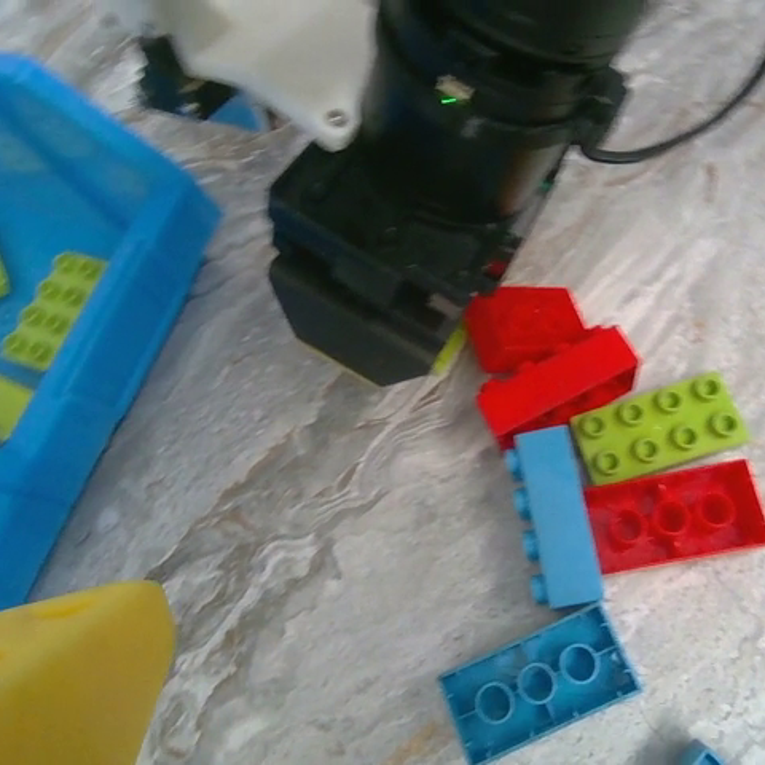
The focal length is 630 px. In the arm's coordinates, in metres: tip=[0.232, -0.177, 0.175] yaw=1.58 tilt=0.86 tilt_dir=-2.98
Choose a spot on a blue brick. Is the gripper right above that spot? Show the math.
Blue brick: at (569, 670)
Spot straight below the gripper: (550, 637)
Gap right in the picture ≈ 0.006 m
Gap up in the picture ≈ -0.011 m
Picture right, in the arm's axes = (cos(yaw), sin(yaw)) = (cos(1.58), sin(1.58)) = (-0.009, 1.000)
Picture up, in the arm's axes = (-sin(yaw), cos(yaw)) = (-1.000, -0.009)
Move = gap right * picture right + gap up * picture up = 0.006 * (-0.009, 1.000) + (-0.011) * (-1.000, -0.009) = (0.011, 0.006) m
Goal = tip + move = (0.232, -0.177) + (0.011, 0.006) = (0.243, -0.171) m
Distance to move = sqrt(0.011^2 + 0.006^2) = 0.013 m
Lined up (within 0.02 m)? 0.013 < 0.02, so yes
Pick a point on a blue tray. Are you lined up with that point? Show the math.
Blue tray: at (59, 179)
Spot straight below the gripper: (550, 637)
Gap right in the picture ≈ -0.224 m
Gap up in the picture ≈ 0.207 m
Picture right, in the arm's axes = (cos(yaw), sin(yaw)) = (cos(1.58), sin(1.58)) = (-0.009, 1.000)
Picture up, in the arm's axes = (-sin(yaw), cos(yaw)) = (-1.000, -0.009)
Move = gap right * picture right + gap up * picture up = -0.224 * (-0.009, 1.000) + 0.207 * (-1.000, -0.009) = (-0.205, -0.226) m
Goal = tip + move = (0.232, -0.177) + (-0.205, -0.226) = (0.027, -0.403) m
Distance to move = sqrt((-0.205)^2 + (-0.226)^2) = 0.305 m
Lined up (within 0.02 m)? 0.305 >= 0.02, so no
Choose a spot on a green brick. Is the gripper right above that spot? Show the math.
Green brick: at (662, 429)
Spot straight below the gripper: (550, 637)
Gap right in the picture ≈ 0.049 m
Gap up in the picture ≈ 0.078 m
Picture right, in the arm's axes = (cos(yaw), sin(yaw)) = (cos(1.58), sin(1.58)) = (-0.009, 1.000)
Picture up, in the arm's axes = (-sin(yaw), cos(yaw)) = (-1.000, -0.009)
Move = gap right * picture right + gap up * picture up = 0.049 * (-0.009, 1.000) + 0.078 * (-1.000, -0.009) = (-0.078, 0.048) m
Goal = tip + move = (0.232, -0.177) + (-0.078, 0.048) = (0.154, -0.129) m
Distance to move = sqrt((-0.078)^2 + 0.048^2) = 0.092 m
Lined up (within 0.02 m)? 0.092 >= 0.02, so no
